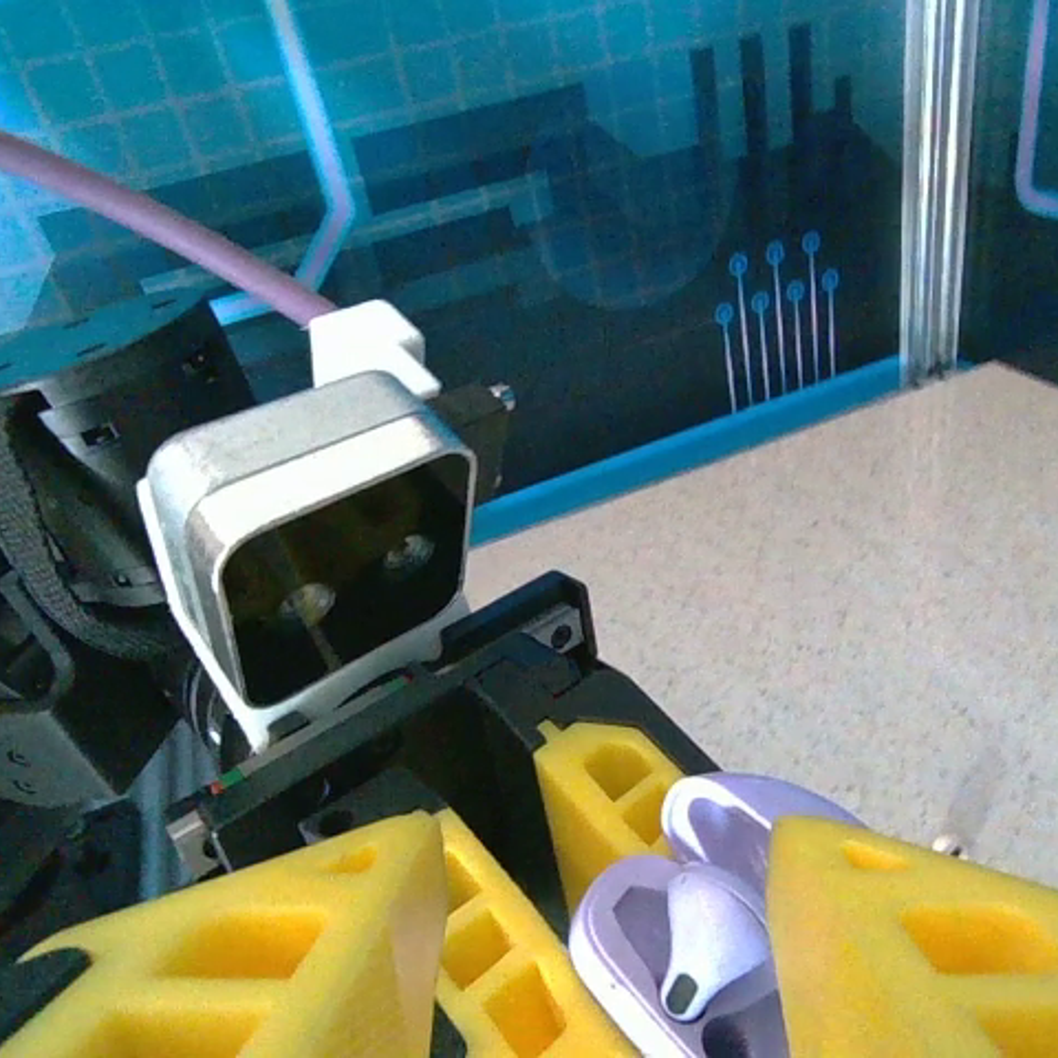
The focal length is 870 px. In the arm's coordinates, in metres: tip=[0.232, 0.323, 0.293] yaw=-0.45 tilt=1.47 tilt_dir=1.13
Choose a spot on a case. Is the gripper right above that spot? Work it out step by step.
Case: at (633, 940)
Where the gripper would land: (645, 1033)
Gap right in the picture ≈ 0.000 m
Gap up in the picture ≈ 0.012 m
Picture right, in the arm's axes = (cos(yaw), sin(yaw)) = (cos(-0.45), sin(-0.45)) = (0.900, -0.435)
Picture up, in the arm's axes = (-sin(yaw), cos(yaw)) = (0.435, 0.900)
Move = gap right · picture right + gap up · picture up = 0.000 · (0.900, -0.435) + 0.012 · (0.435, 0.900) = (0.005, 0.011) m
New position = tip + move = (0.232, 0.323) + (0.005, 0.011) = (0.237, 0.334) m
Distance to move = √(0.005² + 0.011²) = 0.012 m
Lined up (within 0.02 m)? 0.012 < 0.02, so yes
